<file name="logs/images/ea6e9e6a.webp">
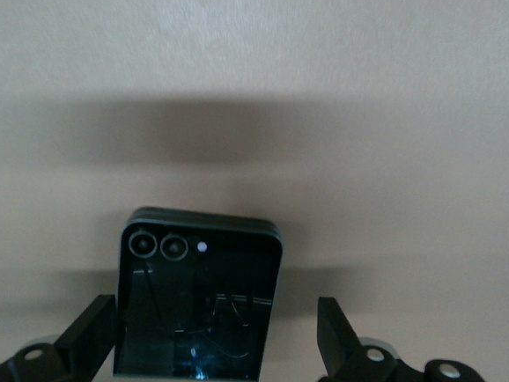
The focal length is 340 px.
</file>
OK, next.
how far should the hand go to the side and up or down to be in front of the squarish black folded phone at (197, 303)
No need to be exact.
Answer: Left: 8 millimeters, up: 6 millimeters
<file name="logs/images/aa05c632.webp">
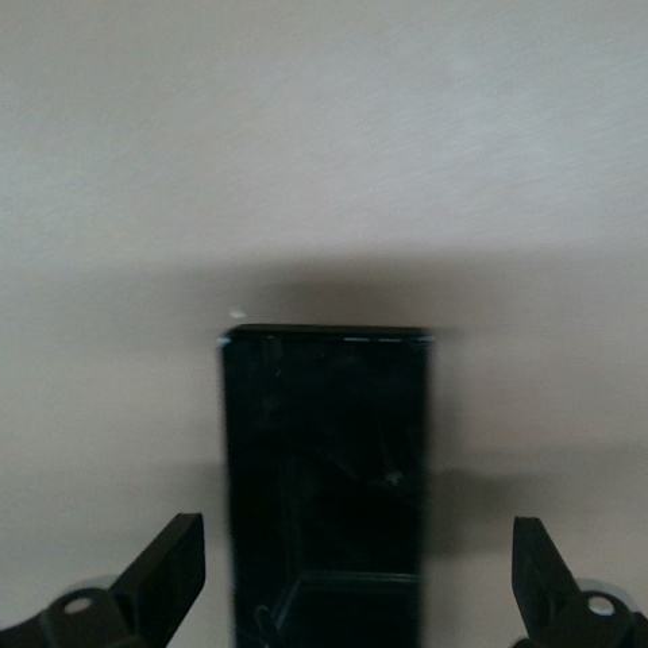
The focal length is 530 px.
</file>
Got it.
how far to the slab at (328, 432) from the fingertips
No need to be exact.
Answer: Roughly 31 millimeters
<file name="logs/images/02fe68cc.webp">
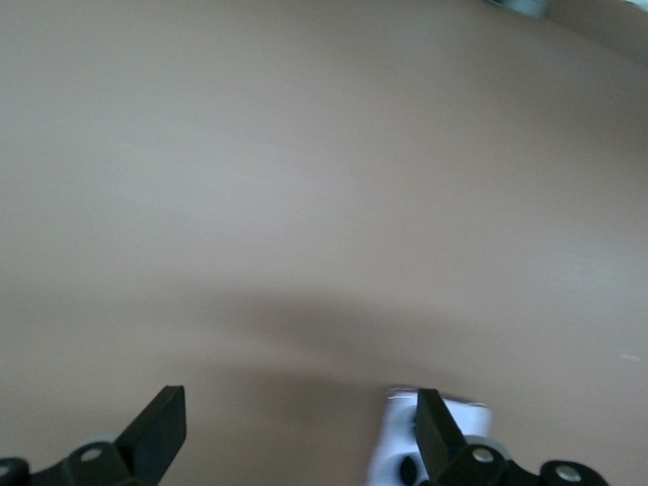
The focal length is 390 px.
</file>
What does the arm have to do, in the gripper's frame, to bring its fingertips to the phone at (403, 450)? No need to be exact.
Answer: Right: 74 millimeters, down: 120 millimeters, forward: 151 millimeters
